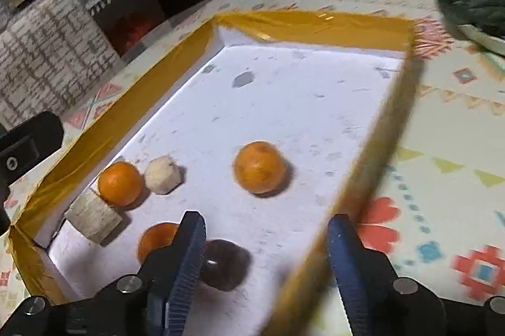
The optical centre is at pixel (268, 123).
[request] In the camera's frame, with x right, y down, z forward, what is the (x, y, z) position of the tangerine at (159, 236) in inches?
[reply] [-2.3, 2.3, 7.0]
